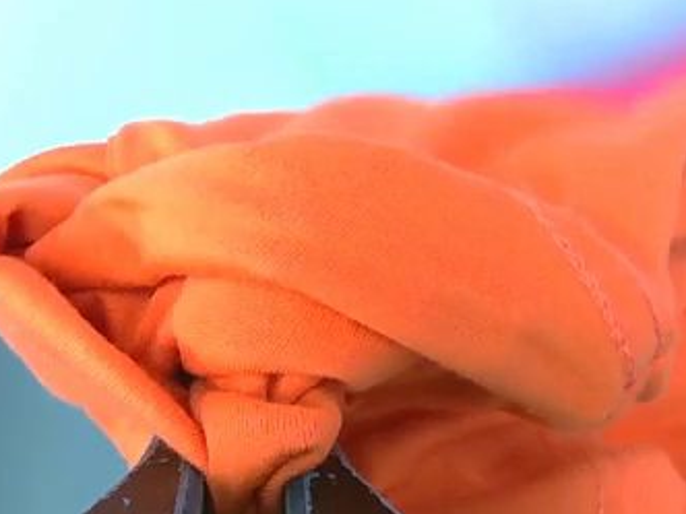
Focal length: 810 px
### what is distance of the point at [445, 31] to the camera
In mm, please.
617

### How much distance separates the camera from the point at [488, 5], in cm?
59.9

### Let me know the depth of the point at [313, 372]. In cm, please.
10.6

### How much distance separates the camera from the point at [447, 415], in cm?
14.5

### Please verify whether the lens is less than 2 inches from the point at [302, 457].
Nope.

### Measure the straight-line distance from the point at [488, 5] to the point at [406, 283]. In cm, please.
53.0

